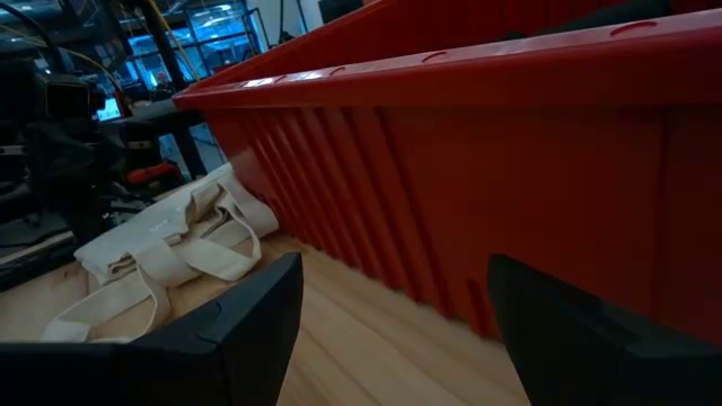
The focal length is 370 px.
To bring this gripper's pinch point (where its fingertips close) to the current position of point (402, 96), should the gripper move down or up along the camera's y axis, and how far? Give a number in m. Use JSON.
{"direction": "up", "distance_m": 0.064}

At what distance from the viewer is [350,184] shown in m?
0.252

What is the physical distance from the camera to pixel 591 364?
2.52 inches

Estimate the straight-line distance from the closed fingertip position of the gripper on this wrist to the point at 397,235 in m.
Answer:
0.137

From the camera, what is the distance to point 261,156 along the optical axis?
0.349 meters

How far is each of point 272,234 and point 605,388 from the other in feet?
1.525

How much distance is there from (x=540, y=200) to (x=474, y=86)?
5.5 centimetres

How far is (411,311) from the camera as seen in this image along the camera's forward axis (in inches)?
12.44

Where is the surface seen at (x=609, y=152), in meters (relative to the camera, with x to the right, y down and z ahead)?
(0.078, -0.016, 0.114)

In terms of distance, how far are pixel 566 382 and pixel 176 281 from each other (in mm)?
424

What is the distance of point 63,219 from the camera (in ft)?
1.805

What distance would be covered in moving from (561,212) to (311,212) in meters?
0.242

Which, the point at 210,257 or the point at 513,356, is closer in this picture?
the point at 513,356

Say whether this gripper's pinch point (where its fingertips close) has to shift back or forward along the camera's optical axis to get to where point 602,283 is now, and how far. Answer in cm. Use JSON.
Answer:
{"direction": "forward", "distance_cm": 3.8}

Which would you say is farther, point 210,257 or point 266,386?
point 210,257

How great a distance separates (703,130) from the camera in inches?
3.73

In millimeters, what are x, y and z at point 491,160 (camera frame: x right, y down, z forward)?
(53, -18, 151)

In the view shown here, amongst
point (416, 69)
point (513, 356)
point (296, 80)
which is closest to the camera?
point (513, 356)

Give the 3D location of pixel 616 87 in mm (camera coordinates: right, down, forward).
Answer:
(67, -31, 96)

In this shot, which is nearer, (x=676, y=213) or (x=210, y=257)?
(x=676, y=213)

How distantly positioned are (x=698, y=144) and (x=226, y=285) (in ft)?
1.359

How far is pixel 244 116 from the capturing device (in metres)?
0.315

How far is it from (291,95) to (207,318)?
0.578 ft

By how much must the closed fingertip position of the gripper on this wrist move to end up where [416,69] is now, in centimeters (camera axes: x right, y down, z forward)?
(1.0, -7.0, 3.0)

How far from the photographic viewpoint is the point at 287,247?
45.4cm

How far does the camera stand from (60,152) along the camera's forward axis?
0.430 meters

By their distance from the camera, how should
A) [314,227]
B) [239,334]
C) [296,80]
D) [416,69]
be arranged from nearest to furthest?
[239,334] < [416,69] < [296,80] < [314,227]
